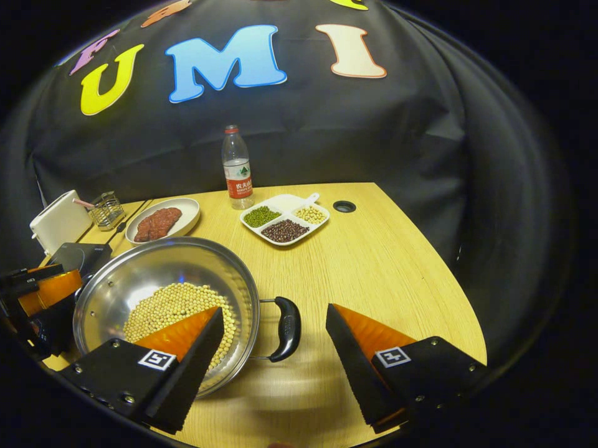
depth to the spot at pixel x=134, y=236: 13.8 inches
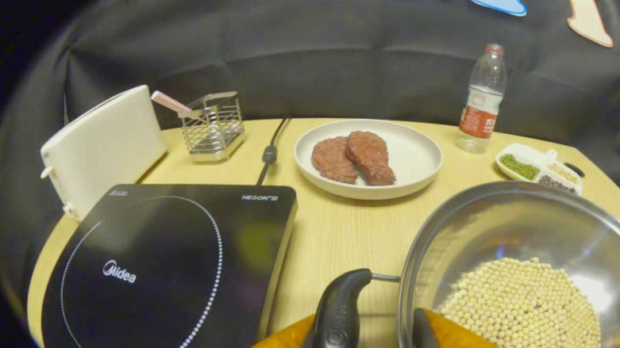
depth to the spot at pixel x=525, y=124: 16.8 inches
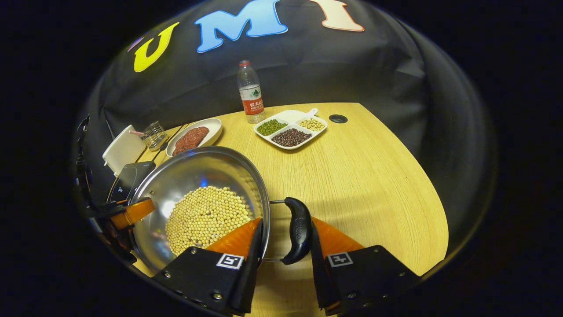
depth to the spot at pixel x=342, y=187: 8.1 inches
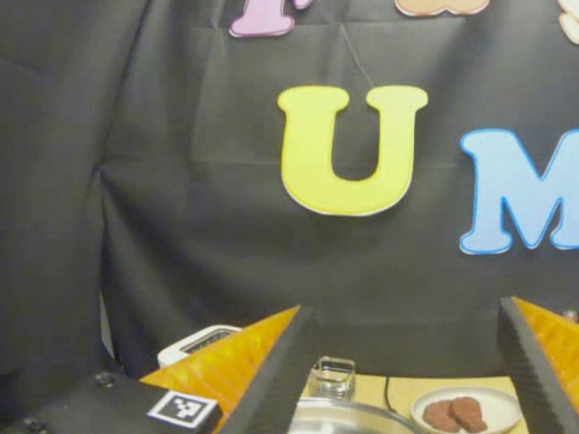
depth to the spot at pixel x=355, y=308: 33.4 inches
